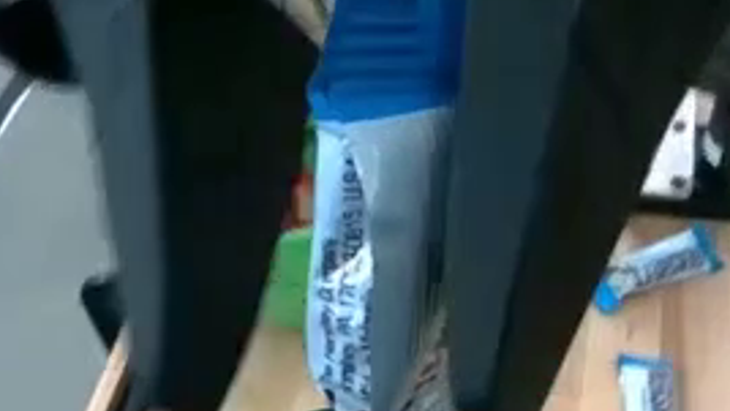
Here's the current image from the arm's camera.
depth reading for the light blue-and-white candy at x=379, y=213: 91 millimeters
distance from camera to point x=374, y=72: 91 millimeters
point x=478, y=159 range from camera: 84 millimeters
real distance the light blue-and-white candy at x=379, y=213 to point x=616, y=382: 497 millimeters
